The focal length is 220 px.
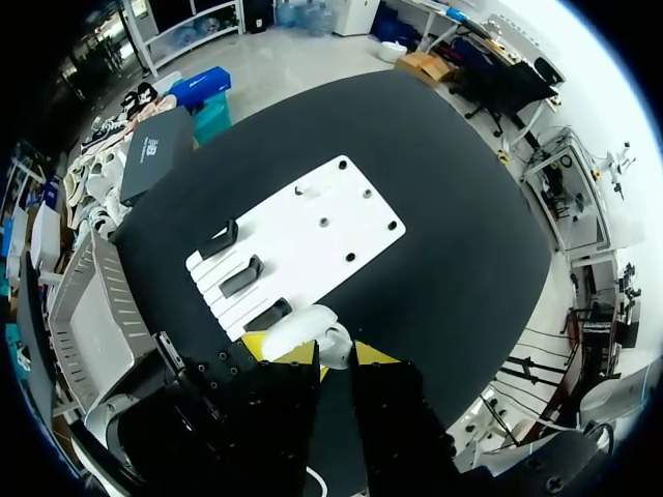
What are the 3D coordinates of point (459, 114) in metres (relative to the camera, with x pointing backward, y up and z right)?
(-0.406, 0.378, 0.319)

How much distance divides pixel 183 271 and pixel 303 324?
0.904 ft

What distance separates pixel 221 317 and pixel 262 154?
26.0 centimetres

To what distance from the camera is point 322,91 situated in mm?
355

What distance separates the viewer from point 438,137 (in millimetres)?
372

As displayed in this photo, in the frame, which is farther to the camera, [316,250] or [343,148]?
[343,148]

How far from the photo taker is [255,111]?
3.850 ft

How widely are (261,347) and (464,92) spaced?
2687 millimetres

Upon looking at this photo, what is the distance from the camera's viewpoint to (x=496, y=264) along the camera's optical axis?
346 mm

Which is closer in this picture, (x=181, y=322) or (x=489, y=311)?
(x=181, y=322)

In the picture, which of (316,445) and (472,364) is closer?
(316,445)

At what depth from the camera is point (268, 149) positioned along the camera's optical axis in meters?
0.32

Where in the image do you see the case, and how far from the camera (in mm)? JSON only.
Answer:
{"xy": [308, 331], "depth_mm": 98}

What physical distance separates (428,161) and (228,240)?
1.199ft

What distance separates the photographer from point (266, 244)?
287mm

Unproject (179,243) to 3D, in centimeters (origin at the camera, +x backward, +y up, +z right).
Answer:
(-27.7, 2.5, -24.4)

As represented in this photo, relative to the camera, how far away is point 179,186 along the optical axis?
0.950 feet

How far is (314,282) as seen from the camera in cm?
28.8
